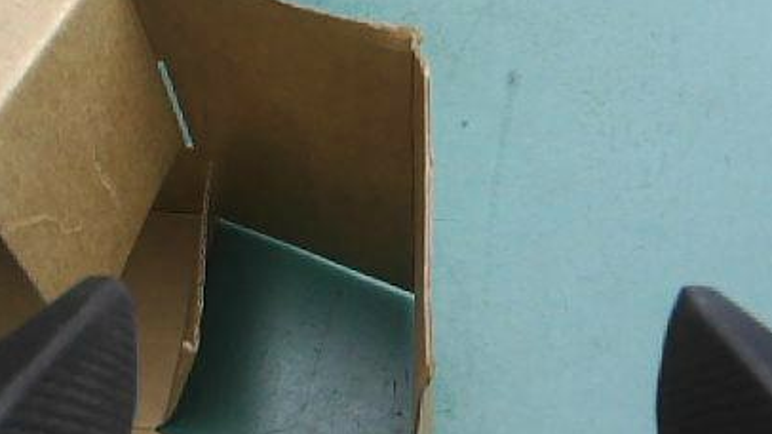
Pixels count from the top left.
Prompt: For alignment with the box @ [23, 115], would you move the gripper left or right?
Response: Going by the photo, left.

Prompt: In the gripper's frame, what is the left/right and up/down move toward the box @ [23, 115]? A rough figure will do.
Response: Shift 11 centimetres to the left and 3 centimetres down.

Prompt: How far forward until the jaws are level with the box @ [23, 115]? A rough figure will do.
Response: About 16 centimetres.

